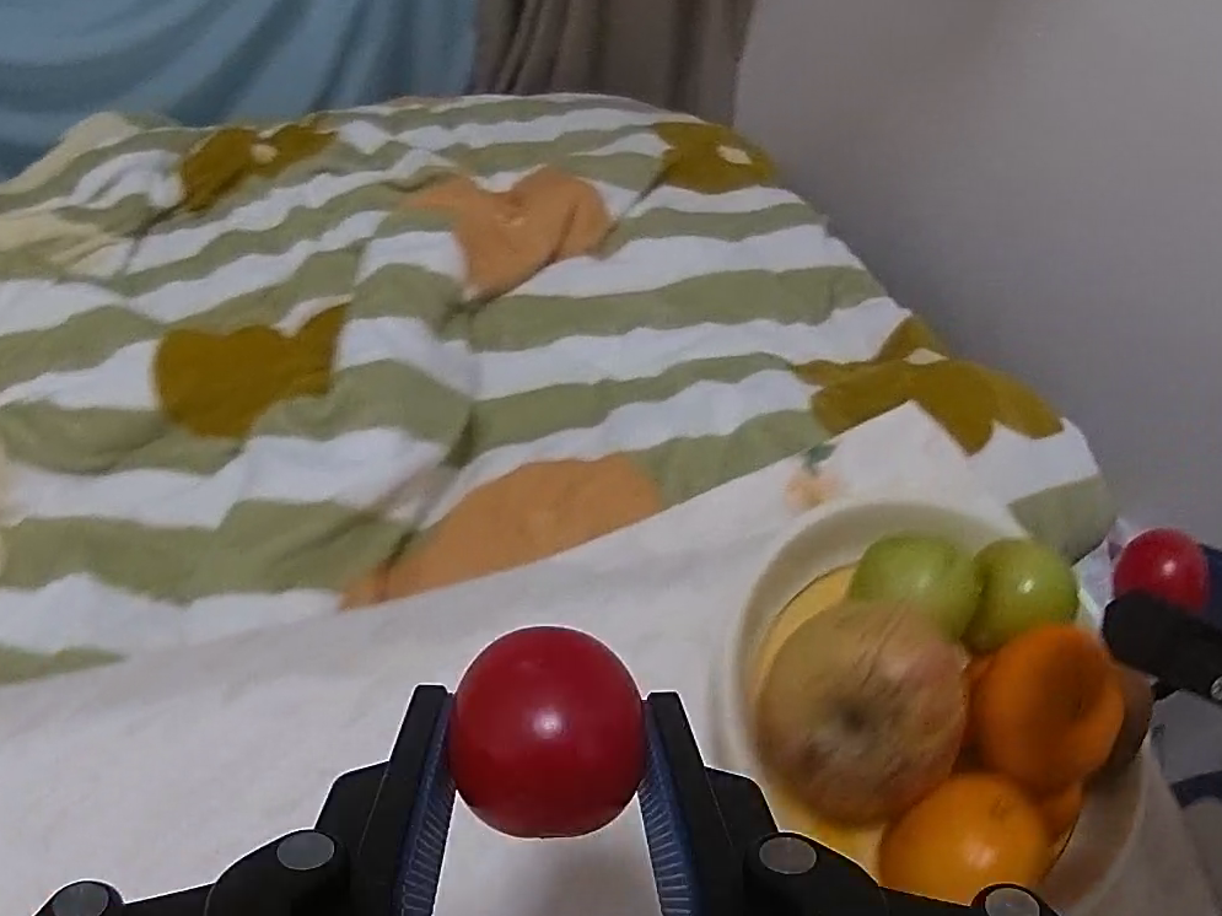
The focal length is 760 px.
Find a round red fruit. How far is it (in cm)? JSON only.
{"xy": [545, 732], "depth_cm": 10.0}
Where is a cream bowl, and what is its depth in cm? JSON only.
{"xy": [801, 554], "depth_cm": 29.6}
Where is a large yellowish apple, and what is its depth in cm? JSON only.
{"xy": [862, 714], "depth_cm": 21.4}
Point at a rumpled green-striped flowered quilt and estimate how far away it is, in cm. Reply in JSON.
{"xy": [260, 357], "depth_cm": 60.3}
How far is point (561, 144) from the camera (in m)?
0.938
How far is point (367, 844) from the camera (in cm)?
8.0
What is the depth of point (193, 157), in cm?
85.7
